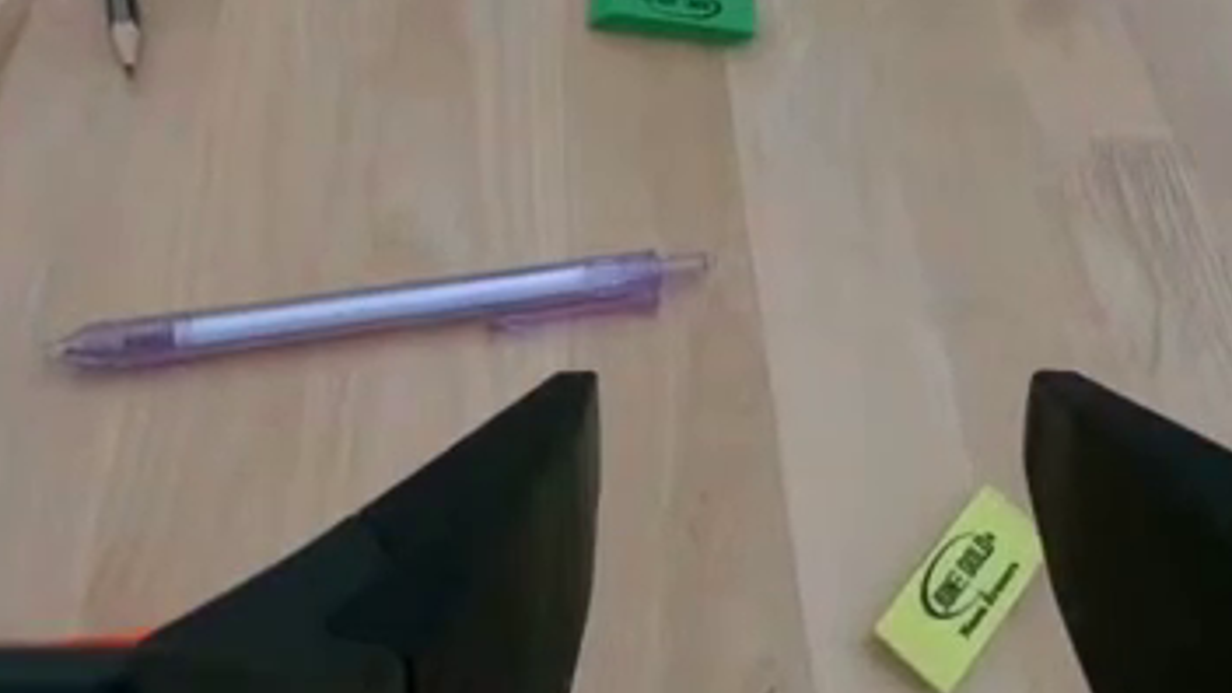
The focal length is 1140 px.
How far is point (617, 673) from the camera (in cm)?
22.2
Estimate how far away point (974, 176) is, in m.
0.320
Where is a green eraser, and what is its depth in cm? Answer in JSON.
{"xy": [652, 5], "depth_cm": 32.8}
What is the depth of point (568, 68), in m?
0.317
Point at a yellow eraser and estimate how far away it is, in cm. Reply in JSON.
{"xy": [957, 596], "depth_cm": 23.8}
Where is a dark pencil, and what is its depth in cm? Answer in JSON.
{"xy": [124, 22], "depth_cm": 29.2}
